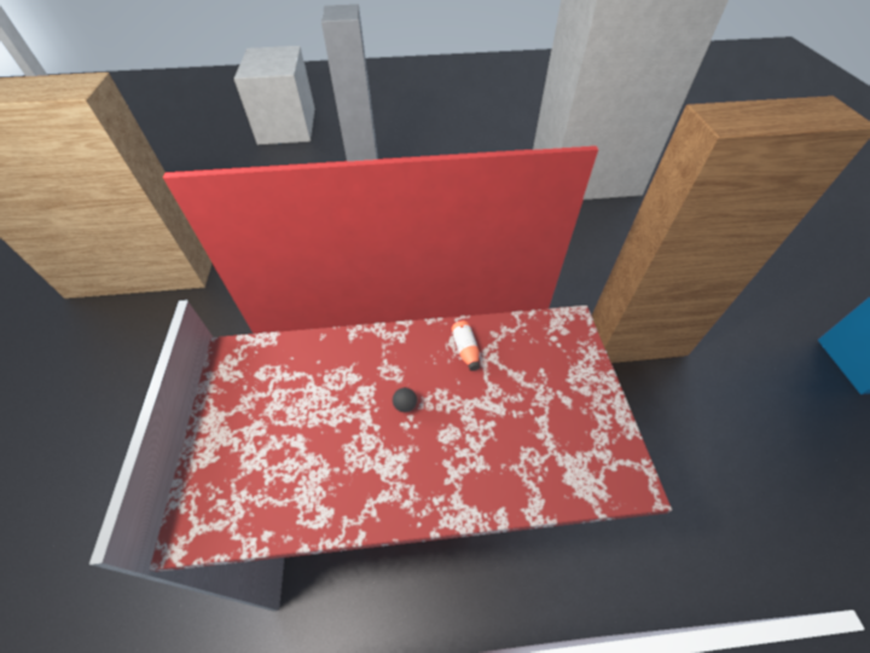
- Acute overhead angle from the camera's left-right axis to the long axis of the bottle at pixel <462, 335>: 77°
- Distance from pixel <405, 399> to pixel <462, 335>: 24.2 centimetres
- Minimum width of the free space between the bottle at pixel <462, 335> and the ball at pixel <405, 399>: 15.5 centimetres
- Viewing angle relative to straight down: 37°
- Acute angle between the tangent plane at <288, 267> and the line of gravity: 0°
